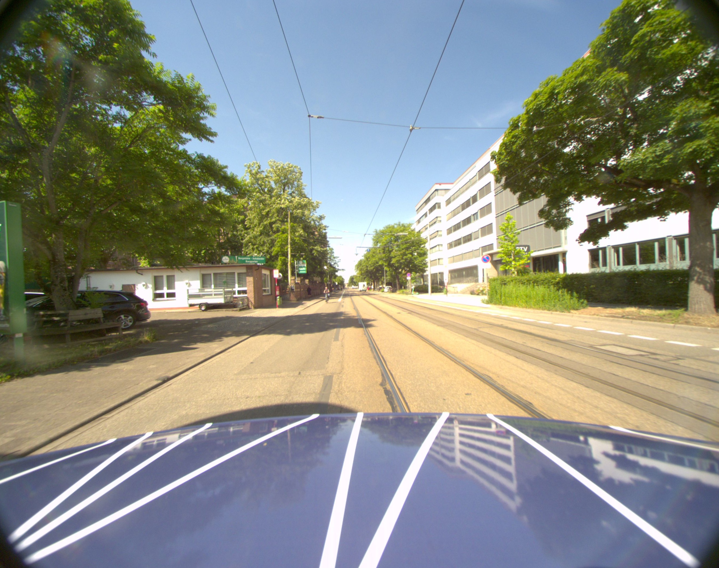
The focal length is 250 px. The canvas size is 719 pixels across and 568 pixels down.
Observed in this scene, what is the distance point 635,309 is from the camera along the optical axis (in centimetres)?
1156

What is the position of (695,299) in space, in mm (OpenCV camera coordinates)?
(10091, 386, 7623)

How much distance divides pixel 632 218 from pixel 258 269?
21844mm

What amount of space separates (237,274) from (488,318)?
1734cm

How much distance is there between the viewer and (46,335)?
6.79 m

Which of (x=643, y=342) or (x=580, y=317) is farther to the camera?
(x=580, y=317)

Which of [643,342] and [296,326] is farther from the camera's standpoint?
[296,326]

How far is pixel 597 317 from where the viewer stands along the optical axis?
9.83 m

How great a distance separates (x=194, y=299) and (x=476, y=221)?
4149 centimetres

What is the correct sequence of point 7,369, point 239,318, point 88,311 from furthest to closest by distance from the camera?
point 239,318
point 88,311
point 7,369

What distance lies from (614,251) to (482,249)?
20.2 m

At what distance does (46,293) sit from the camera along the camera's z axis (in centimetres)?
755

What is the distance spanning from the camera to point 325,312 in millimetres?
16648

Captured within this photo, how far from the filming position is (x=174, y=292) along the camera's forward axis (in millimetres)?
19063

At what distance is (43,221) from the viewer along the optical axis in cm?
694

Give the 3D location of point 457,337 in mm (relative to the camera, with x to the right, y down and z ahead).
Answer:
(2944, 1531, 7710)

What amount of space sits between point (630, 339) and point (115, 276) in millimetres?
28011

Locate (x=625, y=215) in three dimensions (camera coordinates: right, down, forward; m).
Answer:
(11.09, -2.96, 10.57)

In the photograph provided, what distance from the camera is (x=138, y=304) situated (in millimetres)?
10618

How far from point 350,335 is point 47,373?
6.99 m

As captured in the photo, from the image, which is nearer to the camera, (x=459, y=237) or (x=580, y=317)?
(x=580, y=317)

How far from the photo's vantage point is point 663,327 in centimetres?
775

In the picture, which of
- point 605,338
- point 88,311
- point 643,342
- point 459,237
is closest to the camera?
point 643,342
